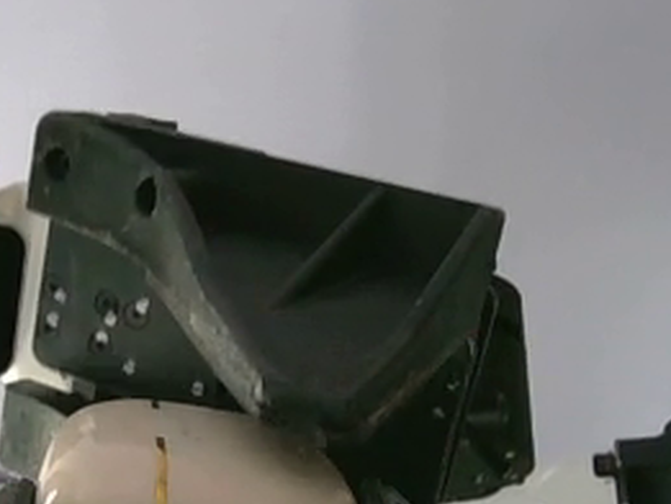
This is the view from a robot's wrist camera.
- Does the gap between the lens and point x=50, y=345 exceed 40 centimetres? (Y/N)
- N
